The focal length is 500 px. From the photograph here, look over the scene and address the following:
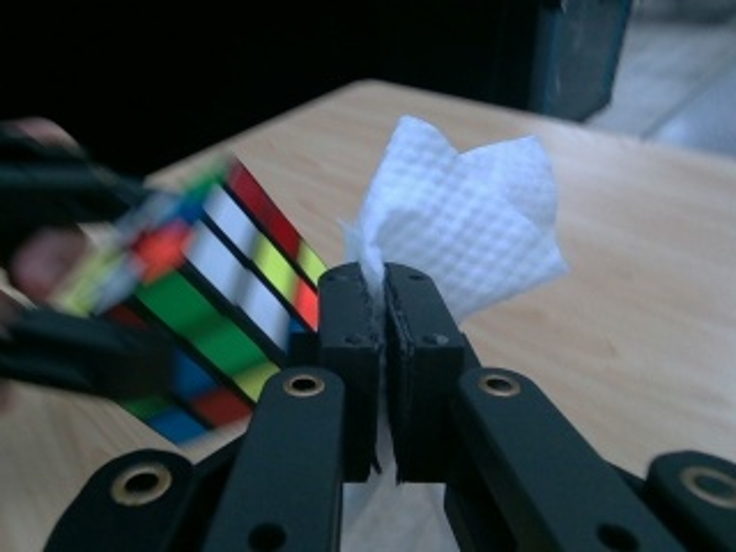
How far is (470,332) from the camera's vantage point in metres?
0.288

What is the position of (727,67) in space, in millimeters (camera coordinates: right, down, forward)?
(1511, -879, 2217)

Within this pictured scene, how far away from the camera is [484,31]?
124.1 centimetres

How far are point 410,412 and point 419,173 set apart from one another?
51 millimetres

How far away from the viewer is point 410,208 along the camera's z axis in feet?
0.335

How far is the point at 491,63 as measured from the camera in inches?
50.38

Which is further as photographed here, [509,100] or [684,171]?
[509,100]

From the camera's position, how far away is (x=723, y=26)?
2637 millimetres

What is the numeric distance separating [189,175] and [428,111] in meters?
0.258

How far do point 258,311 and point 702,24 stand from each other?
132.25 inches

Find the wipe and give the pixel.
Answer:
(458, 224)

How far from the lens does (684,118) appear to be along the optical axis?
6.178 ft

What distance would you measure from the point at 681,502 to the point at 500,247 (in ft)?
0.210

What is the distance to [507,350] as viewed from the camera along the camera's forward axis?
27.7 cm

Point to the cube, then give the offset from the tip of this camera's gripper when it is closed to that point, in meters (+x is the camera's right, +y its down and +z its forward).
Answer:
(215, 311), offset (-0.038, 0.002, 0.009)

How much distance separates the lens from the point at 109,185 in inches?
6.44

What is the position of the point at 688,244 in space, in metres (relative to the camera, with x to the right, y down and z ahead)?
(0.204, -0.020, 0.334)

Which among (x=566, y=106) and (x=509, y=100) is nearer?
(x=509, y=100)

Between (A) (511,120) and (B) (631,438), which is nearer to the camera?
(B) (631,438)
